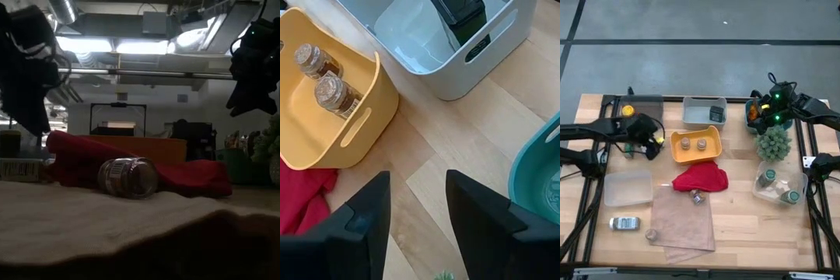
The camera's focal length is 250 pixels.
Is the teal bin at (x=548, y=175) on the gripper's right or left side?
right
if the hand moves 1.7 inches straight ahead, does it still fall short of the teal bin at (x=548, y=175)
Yes or no?
yes
